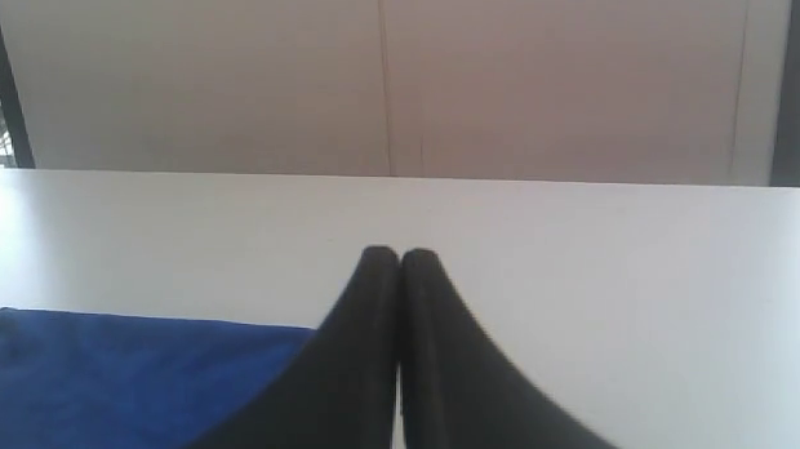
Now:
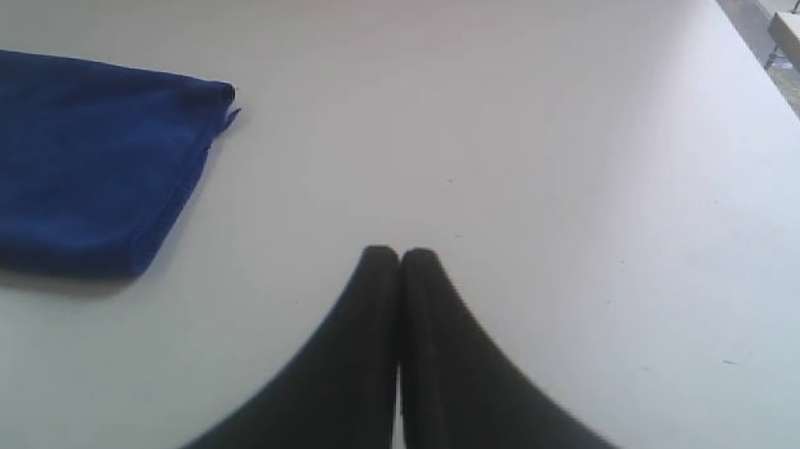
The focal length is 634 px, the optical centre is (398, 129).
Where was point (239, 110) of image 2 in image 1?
hidden
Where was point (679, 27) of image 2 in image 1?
[786, 232]
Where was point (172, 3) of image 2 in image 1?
[289, 253]
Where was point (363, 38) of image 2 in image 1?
[463, 271]
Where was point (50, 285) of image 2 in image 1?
out of view
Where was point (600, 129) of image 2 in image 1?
[721, 357]
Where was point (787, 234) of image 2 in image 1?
out of view
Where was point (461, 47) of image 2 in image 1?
[560, 273]
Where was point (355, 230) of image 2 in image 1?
out of view
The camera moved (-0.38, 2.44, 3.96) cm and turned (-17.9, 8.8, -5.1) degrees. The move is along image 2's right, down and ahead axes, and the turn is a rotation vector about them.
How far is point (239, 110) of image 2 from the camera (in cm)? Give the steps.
Match in image 1: hidden, so can't triangulate
Depth ~ 42.8 cm
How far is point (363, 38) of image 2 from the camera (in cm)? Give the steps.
Match in image 1: (463, 271)
Lens distortion: small
Corrected for the turn = (463, 271) rotated by (17.9, -8.8, 5.1) degrees = (361, 71)
Shift in y = 71 - 38 = 33 px
Pixels from centre = 71 - 129 = -58 px
Depth = (focal length * move down - pixels from centre * move ahead) / shift = (634 * 2.44 - (-58) * 3.96) / 33 = (1546.96 - (-229.68)) / 33 = 1776.64 / 33 = 53.8 cm
